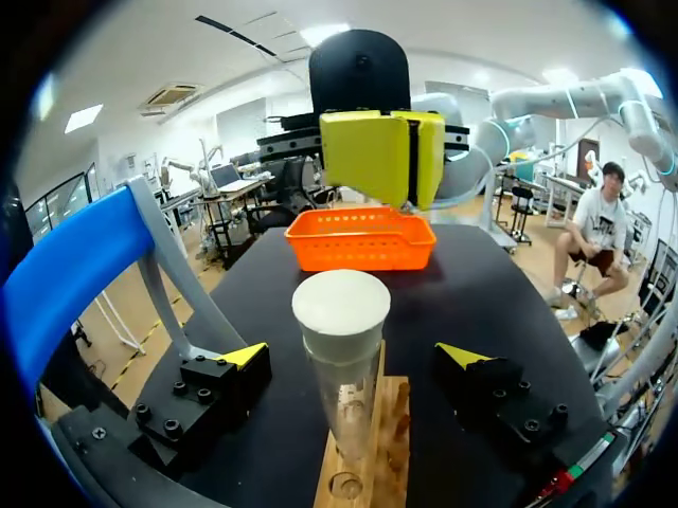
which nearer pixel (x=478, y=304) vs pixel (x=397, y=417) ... Pixel (x=397, y=417).
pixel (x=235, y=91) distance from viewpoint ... 300.8 centimetres.
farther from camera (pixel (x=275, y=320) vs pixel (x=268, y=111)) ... Pixel (x=268, y=111).
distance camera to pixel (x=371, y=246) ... 41.1 centimetres.
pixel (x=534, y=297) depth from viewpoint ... 32.7 centimetres.
